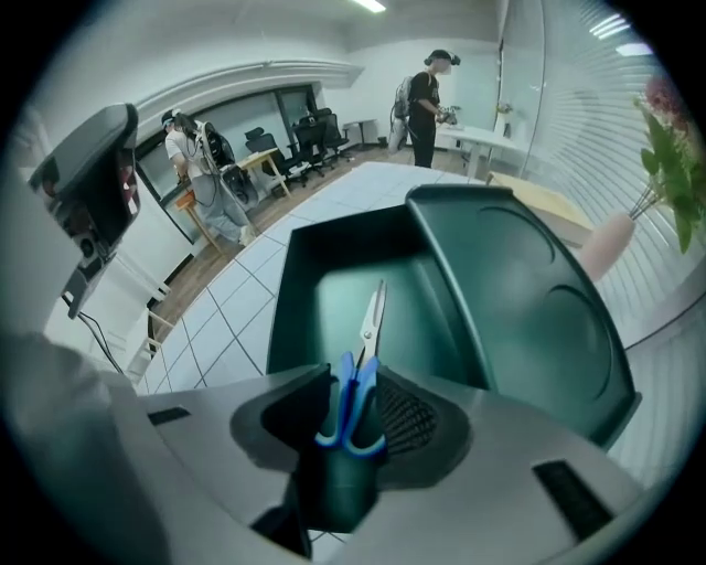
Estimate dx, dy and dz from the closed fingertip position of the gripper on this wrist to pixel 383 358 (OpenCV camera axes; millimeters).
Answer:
(34, 19, 45)

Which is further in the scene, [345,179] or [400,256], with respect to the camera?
[345,179]

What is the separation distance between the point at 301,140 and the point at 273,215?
134.1 centimetres

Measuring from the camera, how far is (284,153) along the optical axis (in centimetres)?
277.1

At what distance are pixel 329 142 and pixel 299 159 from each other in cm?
99.8

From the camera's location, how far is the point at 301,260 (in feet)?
0.611

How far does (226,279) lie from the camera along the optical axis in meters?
0.243

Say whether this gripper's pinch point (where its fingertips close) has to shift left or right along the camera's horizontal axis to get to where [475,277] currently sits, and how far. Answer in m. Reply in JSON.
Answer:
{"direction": "right", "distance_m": 0.091}

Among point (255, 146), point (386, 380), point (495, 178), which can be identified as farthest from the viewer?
point (255, 146)

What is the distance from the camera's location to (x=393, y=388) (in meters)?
0.074

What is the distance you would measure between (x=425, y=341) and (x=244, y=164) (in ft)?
8.149

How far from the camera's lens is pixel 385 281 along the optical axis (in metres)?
0.195

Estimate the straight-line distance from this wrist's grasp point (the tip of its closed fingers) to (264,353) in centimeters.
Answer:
11.3

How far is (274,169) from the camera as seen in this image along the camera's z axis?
192.5cm

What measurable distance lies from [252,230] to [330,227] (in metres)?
1.973

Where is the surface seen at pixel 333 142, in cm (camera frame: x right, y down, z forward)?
(-44.6, -292.8, 281.4)

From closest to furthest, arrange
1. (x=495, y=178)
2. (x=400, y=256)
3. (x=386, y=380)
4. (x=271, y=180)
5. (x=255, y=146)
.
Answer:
(x=386, y=380)
(x=400, y=256)
(x=495, y=178)
(x=255, y=146)
(x=271, y=180)

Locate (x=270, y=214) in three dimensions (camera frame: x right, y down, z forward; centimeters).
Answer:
(-123.4, -101.8, 217.2)

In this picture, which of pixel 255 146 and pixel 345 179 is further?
pixel 255 146

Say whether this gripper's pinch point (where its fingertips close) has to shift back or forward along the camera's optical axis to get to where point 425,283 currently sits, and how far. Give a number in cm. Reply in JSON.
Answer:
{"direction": "forward", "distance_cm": 7.9}

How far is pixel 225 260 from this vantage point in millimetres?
1758

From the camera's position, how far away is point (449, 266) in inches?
4.24

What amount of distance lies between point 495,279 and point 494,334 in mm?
42

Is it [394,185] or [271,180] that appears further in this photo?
[271,180]

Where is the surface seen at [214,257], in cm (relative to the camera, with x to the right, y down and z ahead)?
(-192.3, -36.3, 185.9)

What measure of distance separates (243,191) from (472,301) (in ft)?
6.834

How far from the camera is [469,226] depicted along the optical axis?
12.7 centimetres
